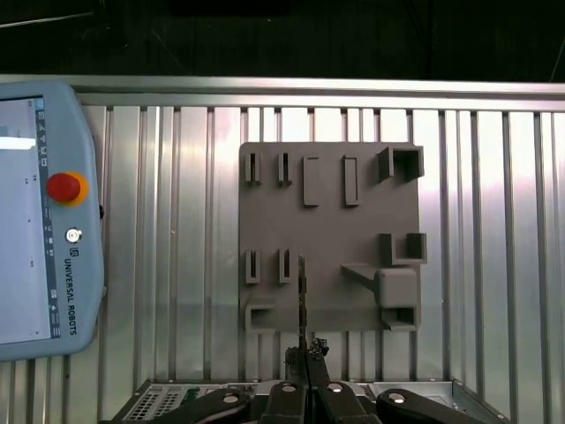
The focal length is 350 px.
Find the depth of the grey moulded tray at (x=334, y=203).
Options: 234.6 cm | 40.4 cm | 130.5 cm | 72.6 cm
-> 40.4 cm
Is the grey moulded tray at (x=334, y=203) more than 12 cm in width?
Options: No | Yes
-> Yes
